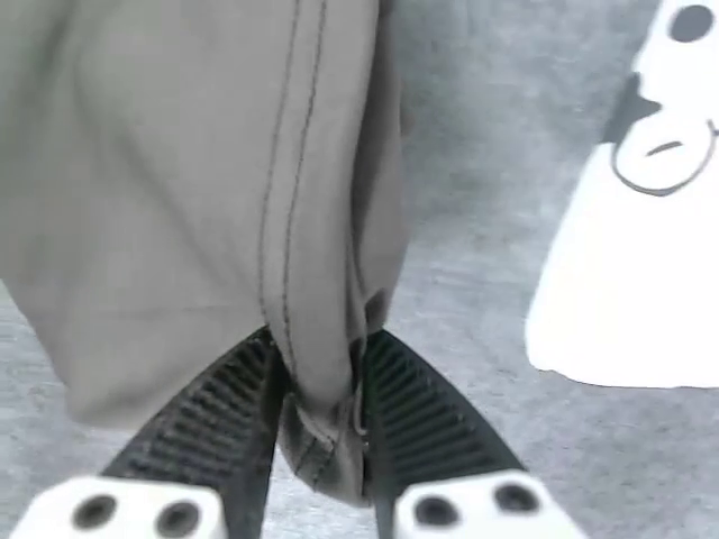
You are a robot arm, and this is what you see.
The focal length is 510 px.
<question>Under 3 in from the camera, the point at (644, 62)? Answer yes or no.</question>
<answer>no</answer>
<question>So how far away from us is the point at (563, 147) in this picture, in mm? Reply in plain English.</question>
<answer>Relative to the camera, the point at (563, 147) sits at a depth of 174 mm.</answer>
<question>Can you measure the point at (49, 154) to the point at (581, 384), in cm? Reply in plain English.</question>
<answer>The actual distance between the point at (49, 154) and the point at (581, 384) is close to 22.4 cm.</answer>
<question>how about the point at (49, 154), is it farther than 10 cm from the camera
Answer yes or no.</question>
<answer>yes</answer>
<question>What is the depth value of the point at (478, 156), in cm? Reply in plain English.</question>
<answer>The distance between the lens and the point at (478, 156) is 17.7 cm.</answer>
